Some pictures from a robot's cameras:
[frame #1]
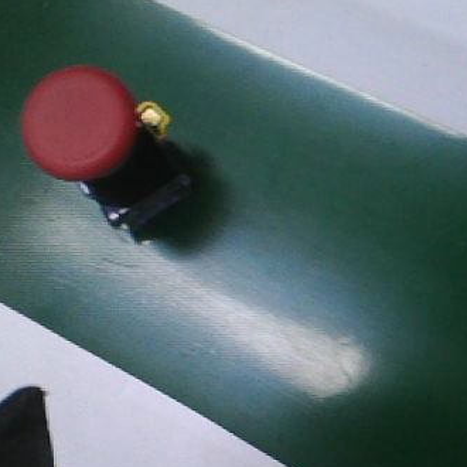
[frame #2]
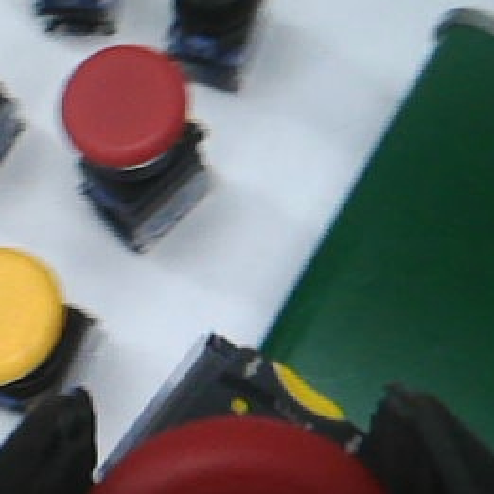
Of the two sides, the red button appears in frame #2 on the left.
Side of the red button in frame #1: left.
